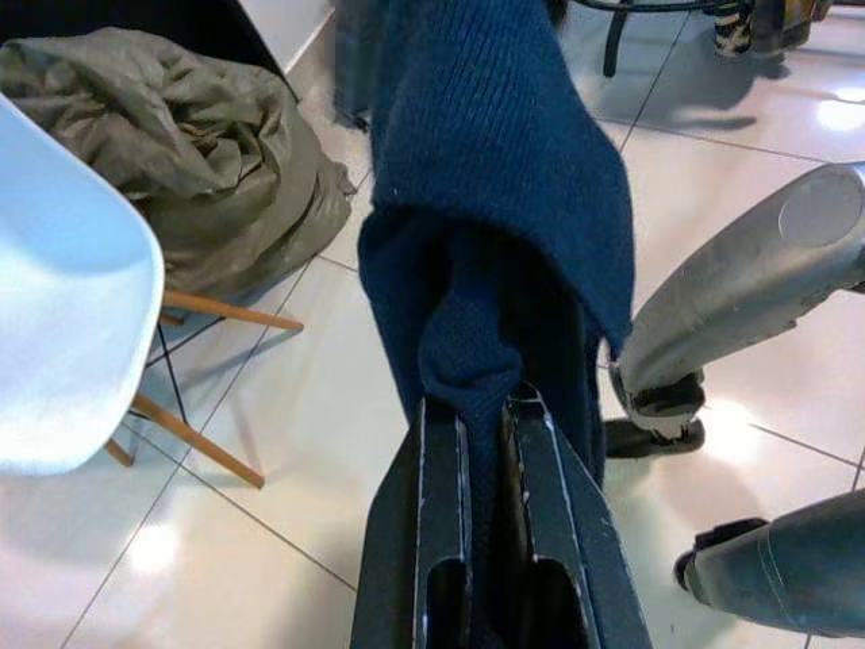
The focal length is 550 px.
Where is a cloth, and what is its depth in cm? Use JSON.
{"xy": [496, 235], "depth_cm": 9.3}
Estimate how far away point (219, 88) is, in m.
0.967
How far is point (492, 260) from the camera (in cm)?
9.2
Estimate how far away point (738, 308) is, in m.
0.423
